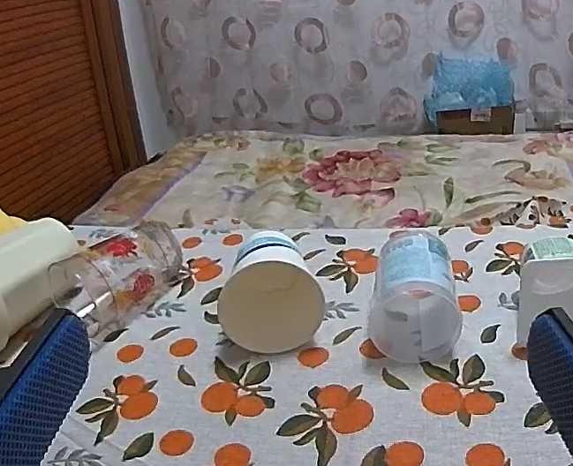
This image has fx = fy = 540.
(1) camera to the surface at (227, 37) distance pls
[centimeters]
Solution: That's 229.0 centimeters.
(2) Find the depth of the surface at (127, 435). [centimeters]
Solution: 31.5 centimeters, roughly.
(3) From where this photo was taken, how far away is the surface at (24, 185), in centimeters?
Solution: The surface at (24, 185) sits about 120.2 centimeters away.
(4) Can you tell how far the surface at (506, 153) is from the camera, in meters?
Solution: Looks like 1.367 meters.
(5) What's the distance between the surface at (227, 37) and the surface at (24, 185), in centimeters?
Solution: approx 137.6 centimeters
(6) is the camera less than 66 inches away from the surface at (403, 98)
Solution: nope
